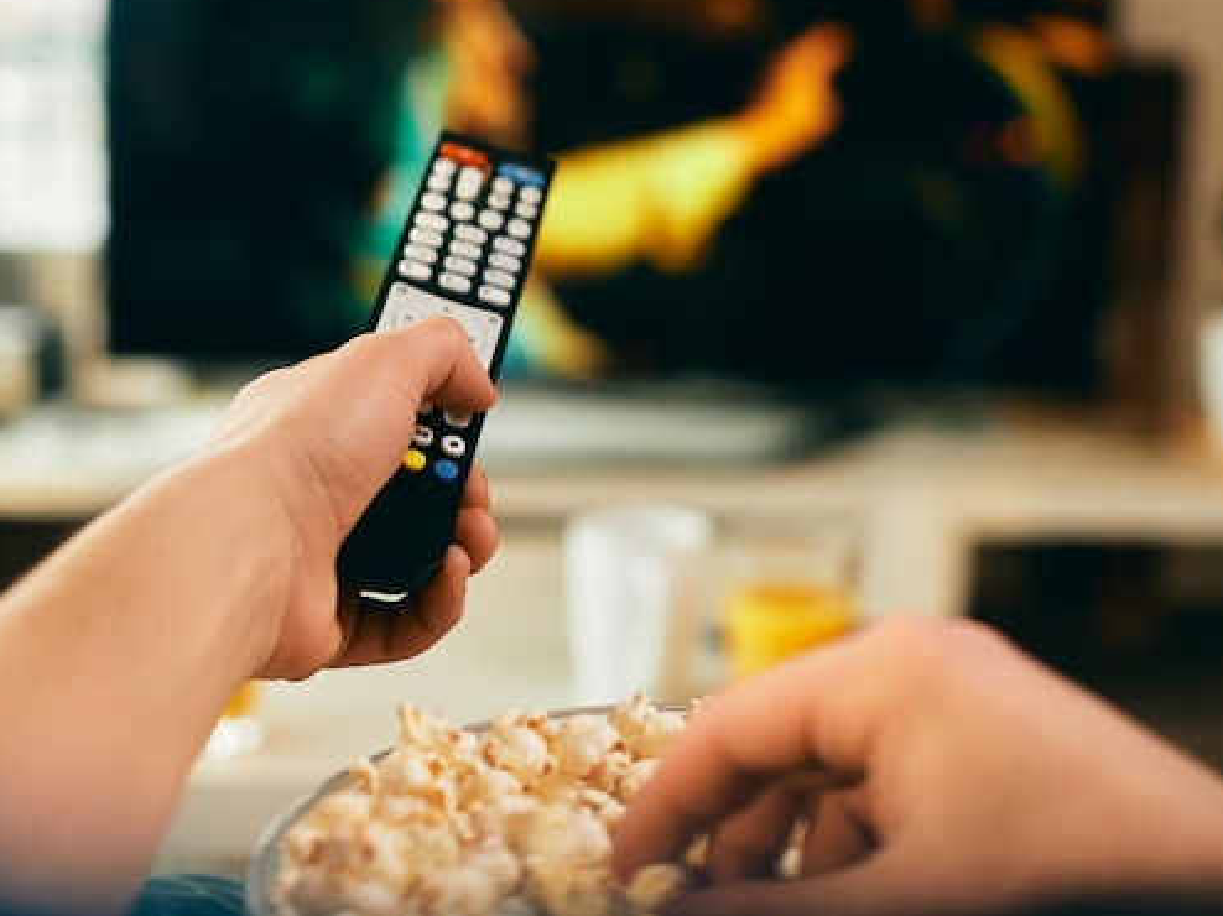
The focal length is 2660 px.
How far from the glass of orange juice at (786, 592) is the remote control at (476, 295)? Approximately 0.6 metres.
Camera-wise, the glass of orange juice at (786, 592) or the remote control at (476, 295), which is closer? The remote control, by the look of it.
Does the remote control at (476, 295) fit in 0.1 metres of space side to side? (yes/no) Yes.
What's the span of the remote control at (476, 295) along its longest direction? Around 0.2 metres long.
